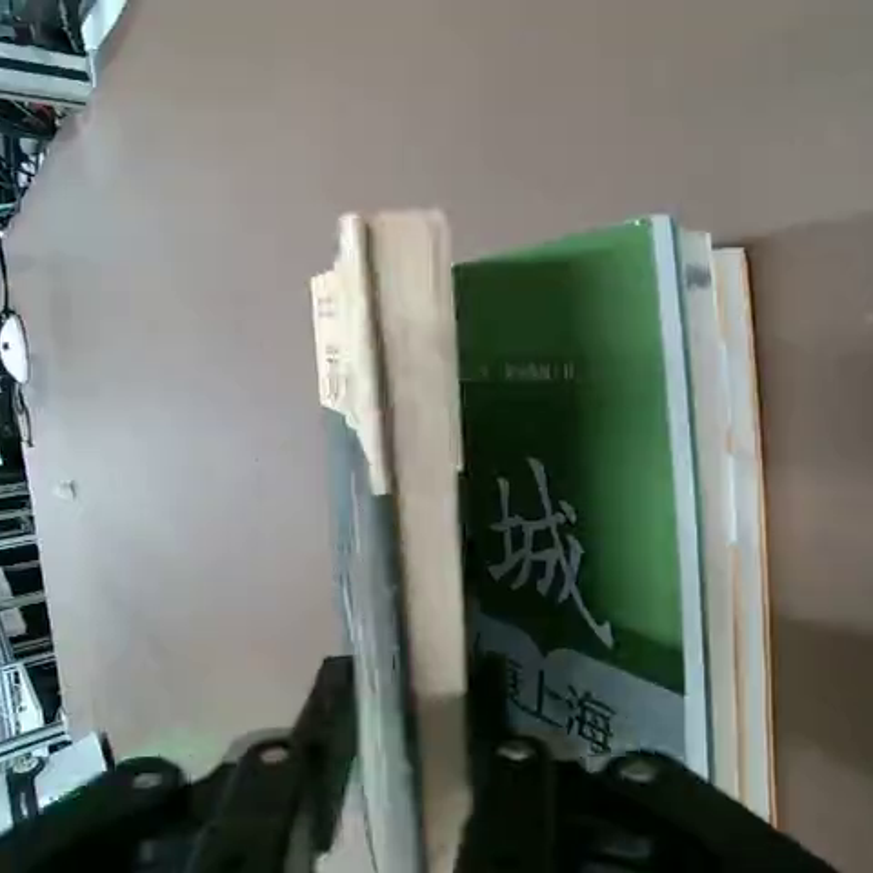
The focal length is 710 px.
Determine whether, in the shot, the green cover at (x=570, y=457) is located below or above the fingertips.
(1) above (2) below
(1)
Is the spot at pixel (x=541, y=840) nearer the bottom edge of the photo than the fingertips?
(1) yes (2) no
(1)
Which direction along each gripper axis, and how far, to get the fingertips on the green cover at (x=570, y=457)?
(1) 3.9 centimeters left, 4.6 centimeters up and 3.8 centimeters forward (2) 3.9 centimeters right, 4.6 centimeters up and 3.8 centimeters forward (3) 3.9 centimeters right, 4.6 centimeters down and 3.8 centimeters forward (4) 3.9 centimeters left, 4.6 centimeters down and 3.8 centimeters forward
(2)
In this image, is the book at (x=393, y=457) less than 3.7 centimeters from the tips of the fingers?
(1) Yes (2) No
(2)
